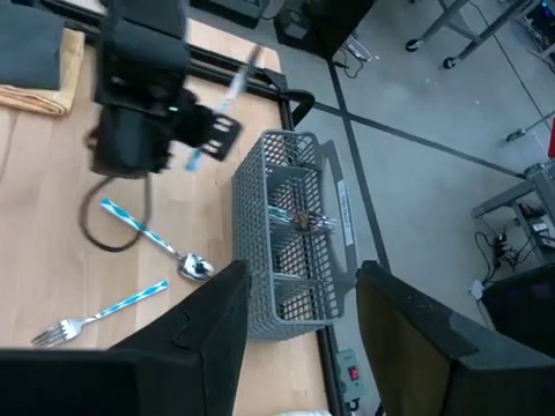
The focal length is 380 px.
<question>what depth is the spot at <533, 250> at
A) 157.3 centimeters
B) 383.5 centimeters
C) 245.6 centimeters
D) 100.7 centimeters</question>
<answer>C</answer>
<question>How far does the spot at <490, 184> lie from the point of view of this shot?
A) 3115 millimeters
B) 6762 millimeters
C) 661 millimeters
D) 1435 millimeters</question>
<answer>A</answer>
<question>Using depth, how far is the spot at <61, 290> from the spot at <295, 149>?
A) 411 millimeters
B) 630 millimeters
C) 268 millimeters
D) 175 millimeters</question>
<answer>A</answer>
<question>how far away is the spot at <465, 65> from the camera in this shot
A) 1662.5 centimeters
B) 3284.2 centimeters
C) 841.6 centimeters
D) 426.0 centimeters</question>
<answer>D</answer>
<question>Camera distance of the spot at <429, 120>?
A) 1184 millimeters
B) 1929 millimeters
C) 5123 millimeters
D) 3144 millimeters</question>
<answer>D</answer>
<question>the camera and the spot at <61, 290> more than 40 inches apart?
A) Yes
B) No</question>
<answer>B</answer>
